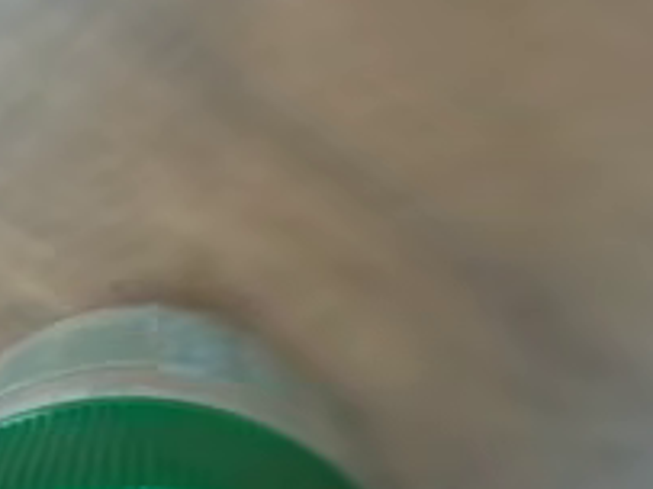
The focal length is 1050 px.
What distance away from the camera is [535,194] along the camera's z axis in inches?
6.68

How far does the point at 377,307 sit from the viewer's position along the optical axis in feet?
0.55

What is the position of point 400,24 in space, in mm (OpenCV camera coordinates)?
(11, -34, 165)

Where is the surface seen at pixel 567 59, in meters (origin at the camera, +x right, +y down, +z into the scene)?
(0.038, -0.029, 0.169)

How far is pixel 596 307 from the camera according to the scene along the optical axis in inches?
6.79

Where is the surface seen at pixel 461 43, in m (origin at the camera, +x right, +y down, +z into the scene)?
(0.021, -0.032, 0.166)

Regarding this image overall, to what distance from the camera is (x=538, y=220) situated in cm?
17.0

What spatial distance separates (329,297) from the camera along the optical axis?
167mm

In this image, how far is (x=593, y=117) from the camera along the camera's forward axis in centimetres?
17.0

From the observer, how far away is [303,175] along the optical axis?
0.540 feet

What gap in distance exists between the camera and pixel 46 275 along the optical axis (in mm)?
160

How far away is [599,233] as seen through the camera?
172 millimetres
